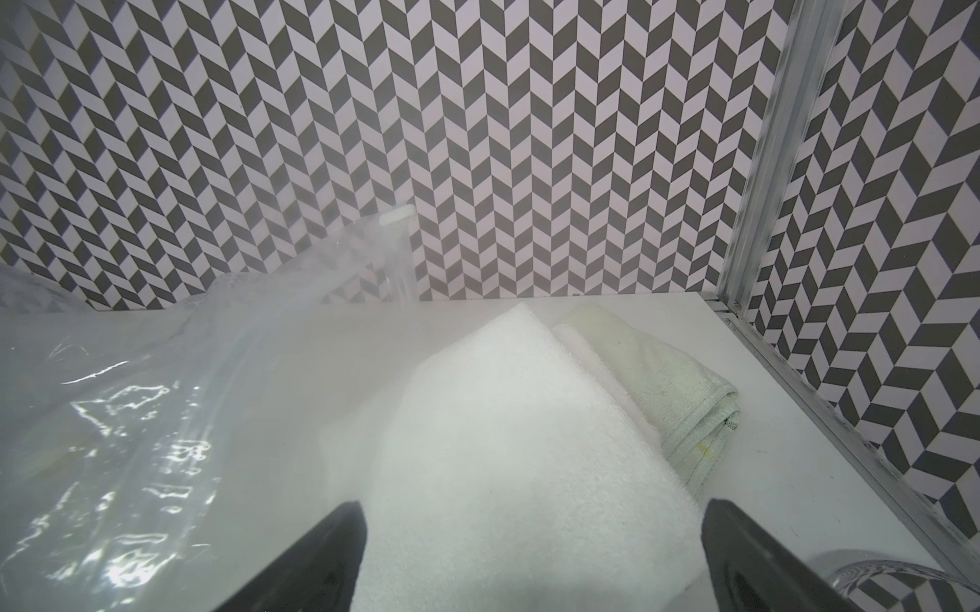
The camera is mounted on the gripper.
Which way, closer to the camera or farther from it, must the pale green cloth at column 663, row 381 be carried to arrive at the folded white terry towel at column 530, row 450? closer
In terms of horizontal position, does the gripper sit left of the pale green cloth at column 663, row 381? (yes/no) yes
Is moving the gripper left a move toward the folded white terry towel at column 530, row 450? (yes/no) no
